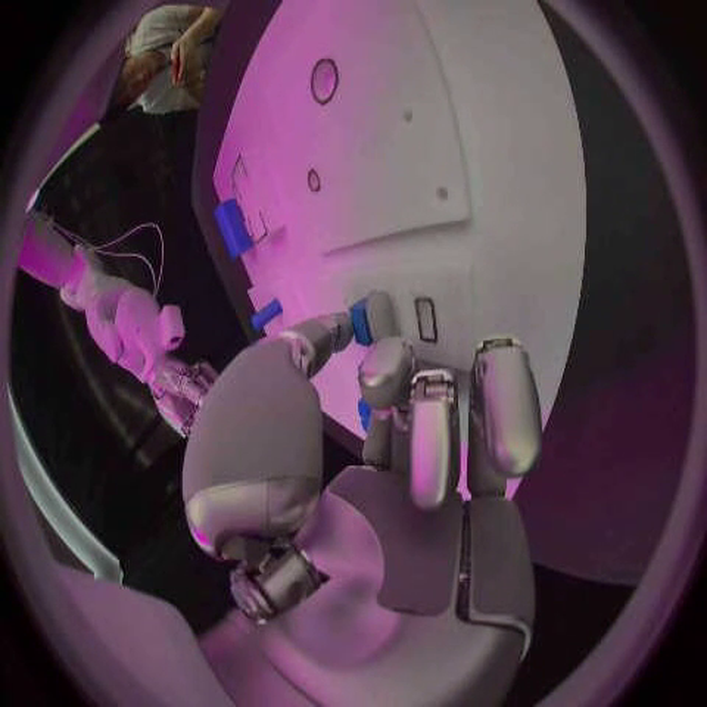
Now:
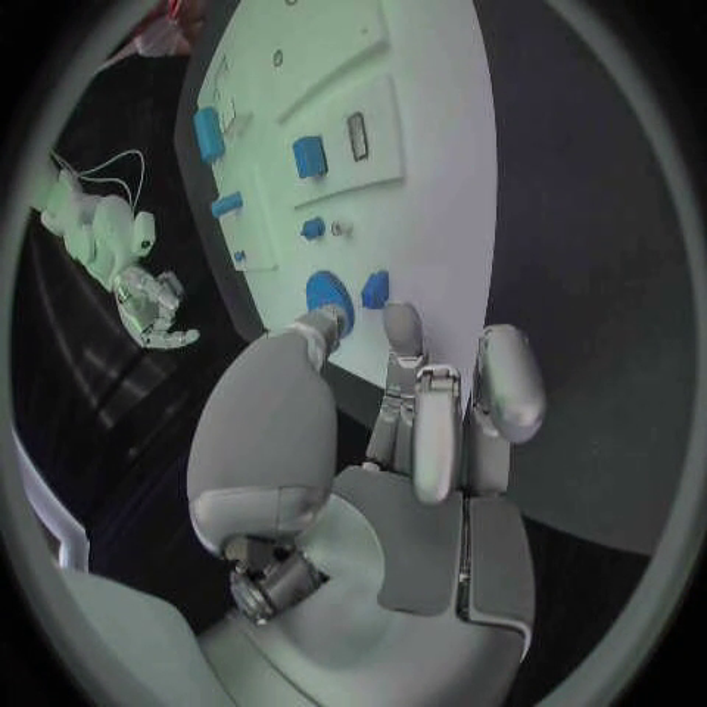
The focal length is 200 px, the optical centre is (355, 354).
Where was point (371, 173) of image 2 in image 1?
[440, 355]
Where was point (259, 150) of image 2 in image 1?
[300, 271]
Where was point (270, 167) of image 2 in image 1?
[314, 293]
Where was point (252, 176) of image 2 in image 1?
[292, 290]
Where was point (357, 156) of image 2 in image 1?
[423, 337]
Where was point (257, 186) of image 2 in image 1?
[299, 303]
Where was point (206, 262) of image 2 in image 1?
[239, 326]
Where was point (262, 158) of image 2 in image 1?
[304, 280]
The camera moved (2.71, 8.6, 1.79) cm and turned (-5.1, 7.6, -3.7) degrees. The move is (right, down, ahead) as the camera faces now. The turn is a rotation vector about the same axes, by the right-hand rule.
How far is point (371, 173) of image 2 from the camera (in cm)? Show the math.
Match in image 1: (440, 355)
Lens distortion: too large to triangulate
Depth ≈ 10.8 cm
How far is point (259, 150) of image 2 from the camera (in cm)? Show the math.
Match in image 1: (300, 271)
Lens distortion: too large to triangulate
Depth ≈ 15.3 cm
